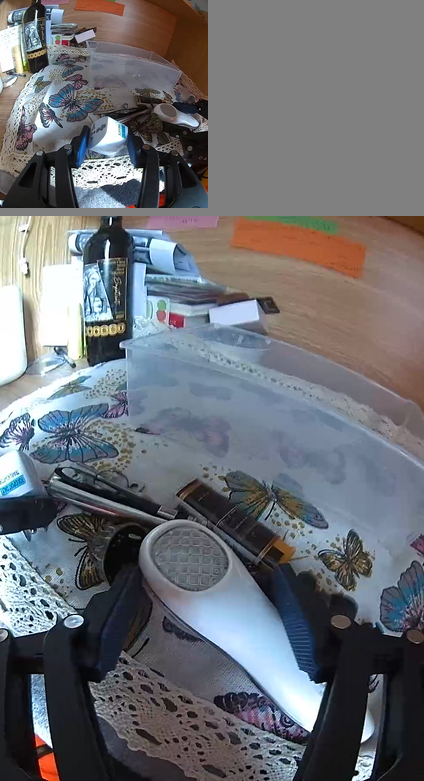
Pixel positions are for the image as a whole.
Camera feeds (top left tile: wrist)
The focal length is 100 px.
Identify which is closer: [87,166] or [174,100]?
[87,166]

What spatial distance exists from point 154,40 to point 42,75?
52.8cm

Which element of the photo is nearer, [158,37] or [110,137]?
[110,137]

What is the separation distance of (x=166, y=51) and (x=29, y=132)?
0.674 m

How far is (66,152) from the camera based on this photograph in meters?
0.068

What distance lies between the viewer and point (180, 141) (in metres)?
0.095

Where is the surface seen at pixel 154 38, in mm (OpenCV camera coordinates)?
(265, -343, 383)

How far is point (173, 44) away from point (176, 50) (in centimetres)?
4.6

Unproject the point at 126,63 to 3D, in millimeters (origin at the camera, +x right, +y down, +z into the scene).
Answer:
(43, -76, 170)

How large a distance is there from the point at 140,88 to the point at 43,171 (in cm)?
24.5

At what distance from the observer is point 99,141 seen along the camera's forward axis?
0.086m

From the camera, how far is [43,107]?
0.432 ft

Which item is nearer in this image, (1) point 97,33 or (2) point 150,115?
(2) point 150,115

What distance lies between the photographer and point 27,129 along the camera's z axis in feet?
0.342

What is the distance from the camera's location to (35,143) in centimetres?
9.1

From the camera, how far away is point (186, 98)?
0.787 feet

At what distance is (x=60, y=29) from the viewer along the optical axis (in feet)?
0.720
